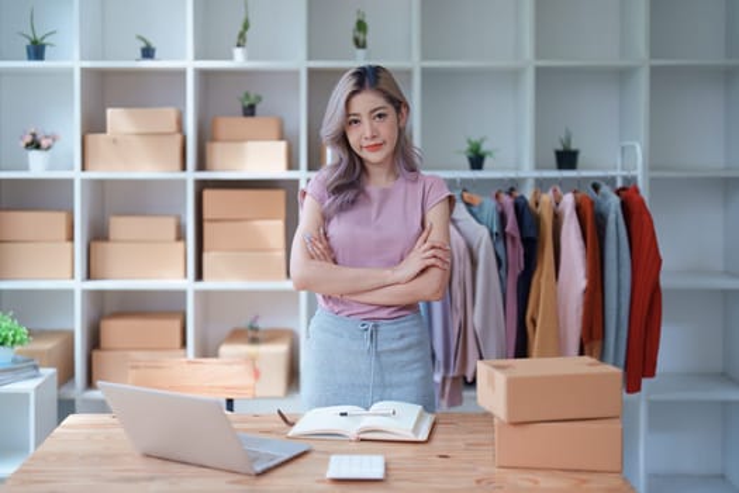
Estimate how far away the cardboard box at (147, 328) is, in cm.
435.5
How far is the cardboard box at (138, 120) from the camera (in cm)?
426.6
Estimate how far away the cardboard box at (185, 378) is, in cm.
282.4
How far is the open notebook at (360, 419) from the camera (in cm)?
225.6
